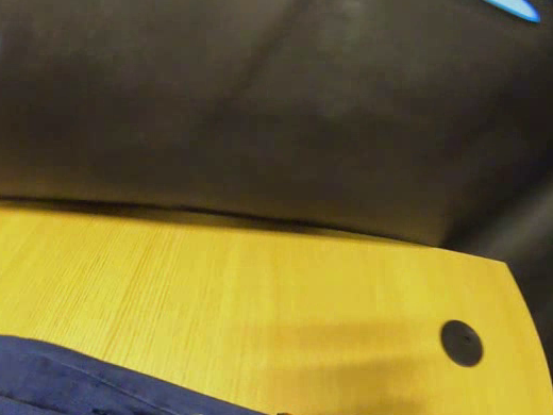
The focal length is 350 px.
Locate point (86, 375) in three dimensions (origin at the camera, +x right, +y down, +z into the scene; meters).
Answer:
(-0.131, 0.131, 0.187)

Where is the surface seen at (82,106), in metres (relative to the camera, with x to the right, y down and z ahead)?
(-0.156, -0.108, 0.253)

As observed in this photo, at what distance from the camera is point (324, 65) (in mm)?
246

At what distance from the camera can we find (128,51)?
222mm

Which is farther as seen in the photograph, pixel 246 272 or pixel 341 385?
pixel 246 272

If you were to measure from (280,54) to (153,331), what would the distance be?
269 mm

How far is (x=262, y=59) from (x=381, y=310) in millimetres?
275

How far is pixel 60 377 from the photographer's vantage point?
17.9 centimetres

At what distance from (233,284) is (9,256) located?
252mm

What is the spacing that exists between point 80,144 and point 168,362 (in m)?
0.238

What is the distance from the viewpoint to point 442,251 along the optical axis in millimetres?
430

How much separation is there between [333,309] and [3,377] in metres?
0.297

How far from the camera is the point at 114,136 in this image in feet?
0.925

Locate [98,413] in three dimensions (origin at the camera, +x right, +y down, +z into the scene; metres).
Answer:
(-0.111, 0.149, 0.163)

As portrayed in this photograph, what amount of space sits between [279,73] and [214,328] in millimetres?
239

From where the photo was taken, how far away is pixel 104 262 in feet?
1.021

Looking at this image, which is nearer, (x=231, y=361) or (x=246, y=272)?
(x=231, y=361)

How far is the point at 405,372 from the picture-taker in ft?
0.856

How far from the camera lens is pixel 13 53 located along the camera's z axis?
7.63 inches

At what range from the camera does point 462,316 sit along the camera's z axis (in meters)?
0.338

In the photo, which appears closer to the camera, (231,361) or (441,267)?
(231,361)
